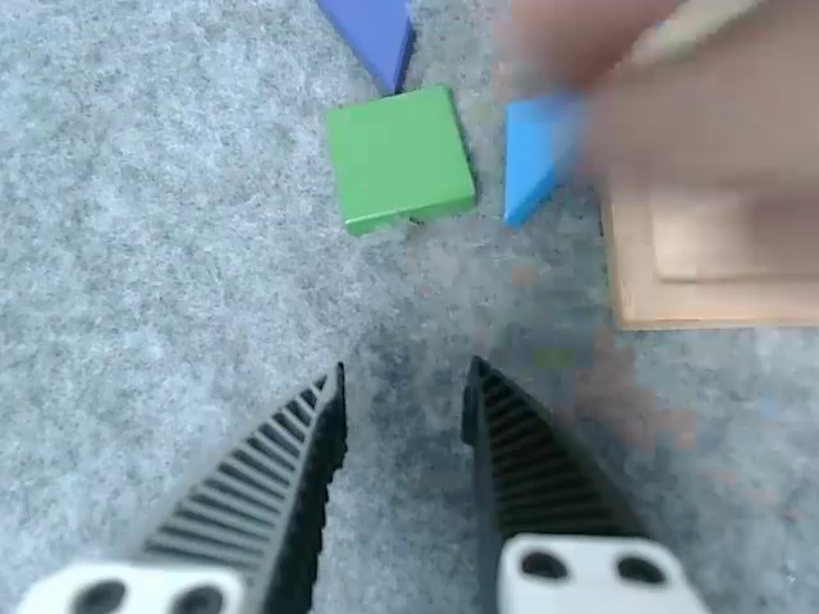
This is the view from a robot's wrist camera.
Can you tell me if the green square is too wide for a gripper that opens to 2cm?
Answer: Yes.
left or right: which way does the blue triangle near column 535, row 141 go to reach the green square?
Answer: Left.
